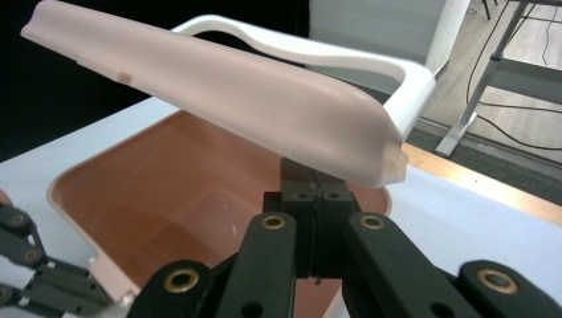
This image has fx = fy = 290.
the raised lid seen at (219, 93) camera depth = 9.1cm
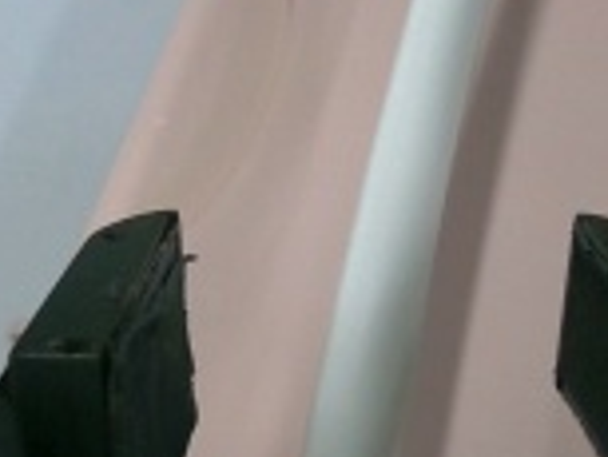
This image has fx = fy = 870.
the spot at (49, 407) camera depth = 7.7cm
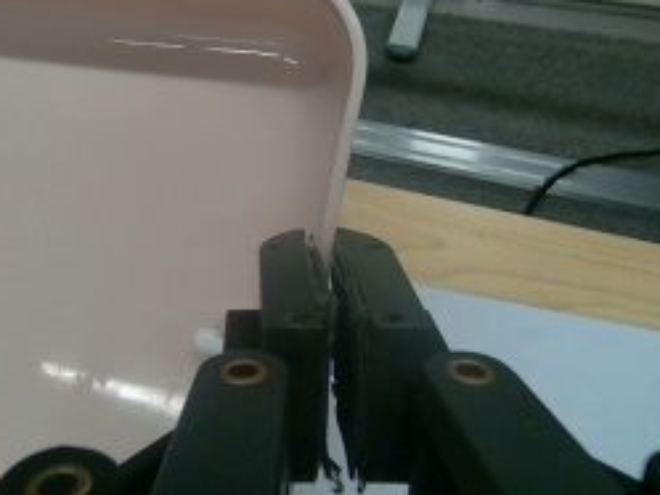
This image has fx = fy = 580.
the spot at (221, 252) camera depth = 17.2cm
